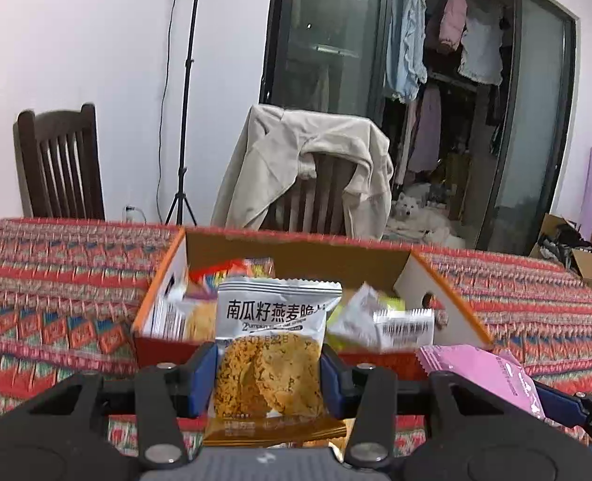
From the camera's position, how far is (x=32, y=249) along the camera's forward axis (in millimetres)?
465

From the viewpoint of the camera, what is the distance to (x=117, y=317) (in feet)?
1.18

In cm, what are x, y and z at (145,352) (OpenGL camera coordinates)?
(-11.7, -8.7, -24.7)

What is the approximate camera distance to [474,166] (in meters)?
3.57

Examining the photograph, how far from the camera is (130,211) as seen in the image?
1453 mm

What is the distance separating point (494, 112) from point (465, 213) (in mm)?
1208

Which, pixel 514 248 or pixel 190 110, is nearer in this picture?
pixel 190 110

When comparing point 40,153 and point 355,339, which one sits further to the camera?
point 40,153

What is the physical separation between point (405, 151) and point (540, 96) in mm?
1396

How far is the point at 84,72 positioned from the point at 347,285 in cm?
100.3

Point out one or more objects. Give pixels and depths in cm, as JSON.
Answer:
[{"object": "worktop", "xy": [35, 290], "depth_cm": 36.9}, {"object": "oat crisp packet", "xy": [271, 342], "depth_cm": 14.6}]

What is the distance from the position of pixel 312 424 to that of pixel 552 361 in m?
0.45

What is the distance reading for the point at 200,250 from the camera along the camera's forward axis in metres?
0.46

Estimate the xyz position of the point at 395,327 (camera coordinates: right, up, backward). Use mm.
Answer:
(92, -78, -307)

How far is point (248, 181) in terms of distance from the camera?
3.691 feet

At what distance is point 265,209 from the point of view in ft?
3.82

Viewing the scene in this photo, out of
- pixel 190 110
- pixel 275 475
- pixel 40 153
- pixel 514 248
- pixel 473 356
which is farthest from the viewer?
pixel 514 248

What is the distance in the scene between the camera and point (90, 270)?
0.44 m
